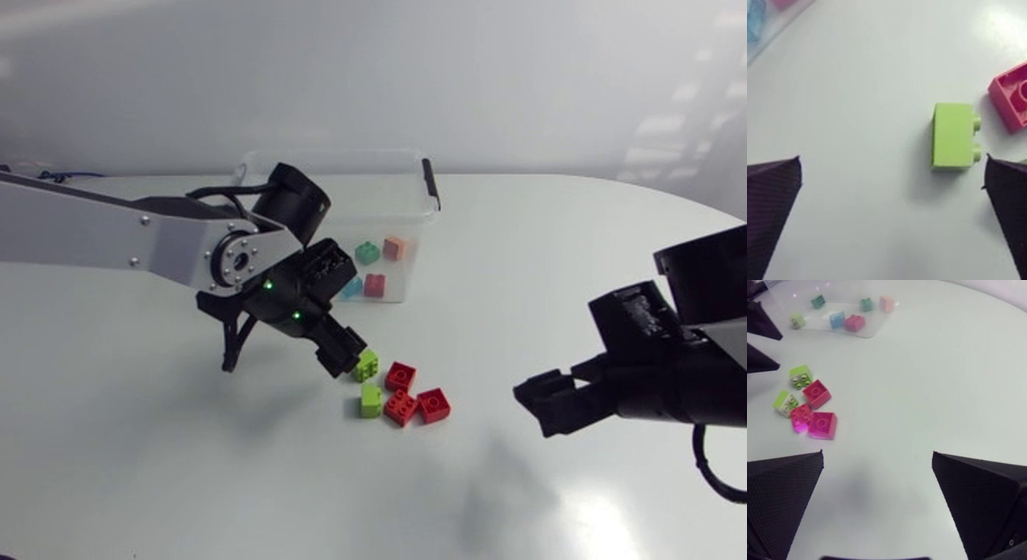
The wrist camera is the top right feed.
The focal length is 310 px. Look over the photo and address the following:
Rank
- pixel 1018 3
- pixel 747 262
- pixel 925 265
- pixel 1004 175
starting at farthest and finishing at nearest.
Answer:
pixel 1018 3, pixel 925 265, pixel 1004 175, pixel 747 262

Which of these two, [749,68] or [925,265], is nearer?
[925,265]

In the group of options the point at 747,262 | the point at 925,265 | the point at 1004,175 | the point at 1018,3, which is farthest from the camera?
the point at 1018,3

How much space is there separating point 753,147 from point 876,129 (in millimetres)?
81

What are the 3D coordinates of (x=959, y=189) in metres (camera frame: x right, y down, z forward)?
(0.041, 0.029, 0.176)

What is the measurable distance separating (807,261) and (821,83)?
11.1 cm

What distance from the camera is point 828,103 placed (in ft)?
0.628

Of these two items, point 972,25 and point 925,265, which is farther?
point 972,25

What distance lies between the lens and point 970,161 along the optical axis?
0.482 ft

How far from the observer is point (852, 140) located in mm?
186

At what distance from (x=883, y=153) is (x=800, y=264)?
85 millimetres

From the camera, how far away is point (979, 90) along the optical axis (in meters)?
0.184

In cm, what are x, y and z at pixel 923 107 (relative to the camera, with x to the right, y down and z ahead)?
(2.2, -1.9, 18.6)

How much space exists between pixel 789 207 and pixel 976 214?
4.36 inches

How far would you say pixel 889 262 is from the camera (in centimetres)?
17.2

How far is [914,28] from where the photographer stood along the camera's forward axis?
19.5 centimetres

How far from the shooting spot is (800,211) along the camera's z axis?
7.16 inches

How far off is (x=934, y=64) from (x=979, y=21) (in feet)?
0.146

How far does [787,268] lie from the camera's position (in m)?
0.176

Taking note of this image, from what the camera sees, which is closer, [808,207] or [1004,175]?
[1004,175]

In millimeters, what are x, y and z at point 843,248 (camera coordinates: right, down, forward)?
(-25, 65, 176)

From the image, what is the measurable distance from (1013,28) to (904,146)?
0.107 m

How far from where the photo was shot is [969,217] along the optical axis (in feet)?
0.567
